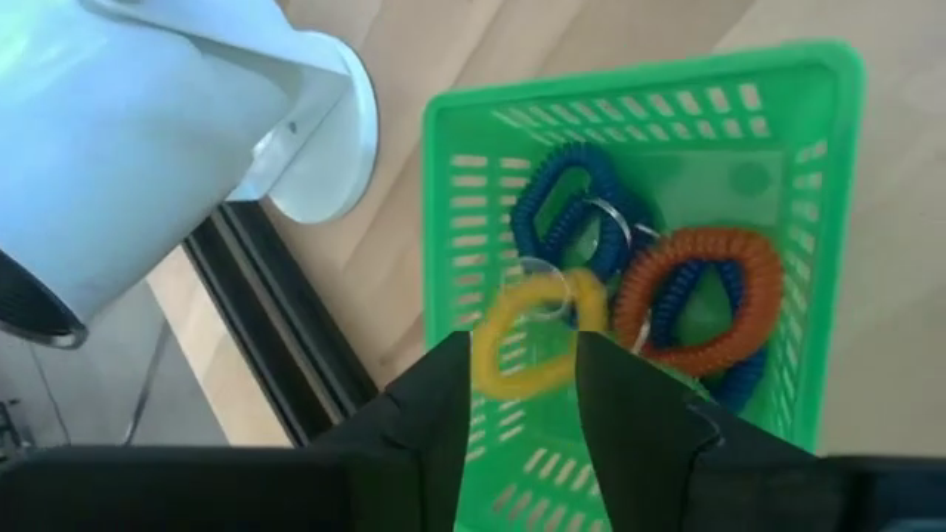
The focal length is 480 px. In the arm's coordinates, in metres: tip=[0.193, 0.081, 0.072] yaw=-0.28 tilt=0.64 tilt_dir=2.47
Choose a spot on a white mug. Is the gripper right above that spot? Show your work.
White mug: at (141, 126)
Going straight down, the gripper lands at: (612, 309)
Gap right in the picture ≈ -0.133 m
Gap up in the picture ≈ 0.062 m
Picture right, in the arm's axes = (cos(yaw), sin(yaw)) = (cos(-0.28), sin(-0.28)) = (0.961, -0.276)
Picture up, in the arm's axes = (-sin(yaw), cos(yaw)) = (0.276, 0.961)
Move = gap right × picture right + gap up × picture up = -0.133 × (0.961, -0.276) + 0.062 × (0.276, 0.961) = (-0.111, 0.096) m
New position = tip + move = (0.193, 0.081) + (-0.111, 0.096) = (0.082, 0.177) m
Distance to move = √((-0.111)² + 0.096²) = 0.147 m
Lined up (within 0.02 m)? 0.147 ≥ 0.02, so no
